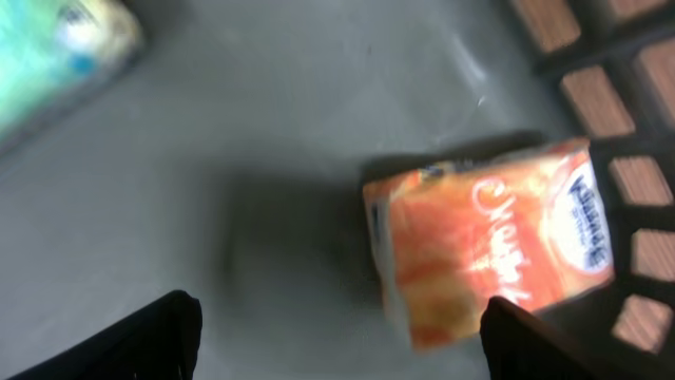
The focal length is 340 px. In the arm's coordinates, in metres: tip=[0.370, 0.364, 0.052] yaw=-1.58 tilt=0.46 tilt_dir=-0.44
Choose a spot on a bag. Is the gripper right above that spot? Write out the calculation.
Bag: at (488, 231)
Where the gripper would land: (320, 282)
Offset right in the picture ≈ 0.047 m
Offset up in the picture ≈ 0.021 m
Picture right, in the arm's axes = (cos(yaw), sin(yaw)) = (cos(-1.58), sin(-1.58)) = (-0.009, -1.000)
Picture up, in the arm's axes = (-sin(yaw), cos(yaw)) = (1.000, -0.009)
Move = offset right · picture right + offset up · picture up = 0.047 · (-0.009, -1.000) + 0.021 · (1.000, -0.009) = (0.021, -0.047) m
Goal = tip + move = (0.370, 0.364) + (0.021, -0.047) = (0.391, 0.317) m
Distance to move = √(0.021² + (-0.047)²) = 0.051 m
Lined up (within 0.02 m)? 0.051 ≥ 0.02, so no
